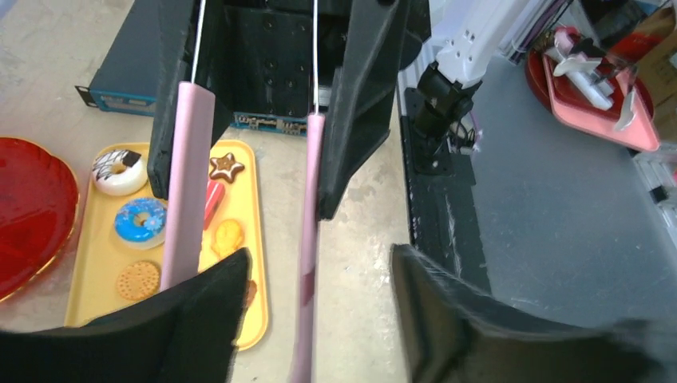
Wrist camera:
the yellow tray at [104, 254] L/R of the gripper	left
gripper advance to level with the yellow tray	15.2 cm
